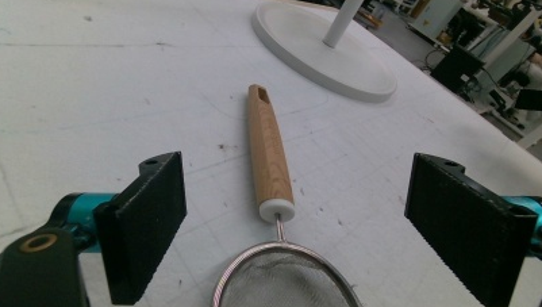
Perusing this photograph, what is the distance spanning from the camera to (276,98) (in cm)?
26.1

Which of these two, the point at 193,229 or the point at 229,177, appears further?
the point at 229,177

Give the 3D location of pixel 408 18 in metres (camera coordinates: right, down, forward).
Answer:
(2.173, -2.132, 4.632)

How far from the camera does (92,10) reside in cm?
23.7

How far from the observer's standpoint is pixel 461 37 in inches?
160.13

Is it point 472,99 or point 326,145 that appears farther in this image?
point 472,99

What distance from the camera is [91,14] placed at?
232mm

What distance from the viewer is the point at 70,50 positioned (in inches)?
7.59

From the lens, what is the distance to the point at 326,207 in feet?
0.628

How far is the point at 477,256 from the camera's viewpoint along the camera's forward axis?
6.9cm

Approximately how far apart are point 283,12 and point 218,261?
1.204ft

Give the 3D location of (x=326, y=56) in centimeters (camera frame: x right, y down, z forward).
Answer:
(6.7, -11.7, 35.5)

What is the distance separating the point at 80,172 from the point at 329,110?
8.45 inches

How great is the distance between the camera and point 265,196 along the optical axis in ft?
0.507

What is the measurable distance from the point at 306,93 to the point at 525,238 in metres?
0.242

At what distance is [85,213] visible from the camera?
2.79 inches

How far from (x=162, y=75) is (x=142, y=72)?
0.014 metres

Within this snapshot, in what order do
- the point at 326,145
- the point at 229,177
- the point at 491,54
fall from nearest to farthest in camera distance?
1. the point at 229,177
2. the point at 326,145
3. the point at 491,54

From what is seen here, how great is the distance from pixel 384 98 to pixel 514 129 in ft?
11.310

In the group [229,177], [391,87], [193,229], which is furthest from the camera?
[391,87]

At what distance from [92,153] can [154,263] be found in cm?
9.7

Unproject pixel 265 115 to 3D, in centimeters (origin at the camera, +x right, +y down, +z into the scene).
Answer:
(-0.4, -2.6, 20.4)

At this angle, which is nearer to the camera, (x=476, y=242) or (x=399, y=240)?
(x=476, y=242)
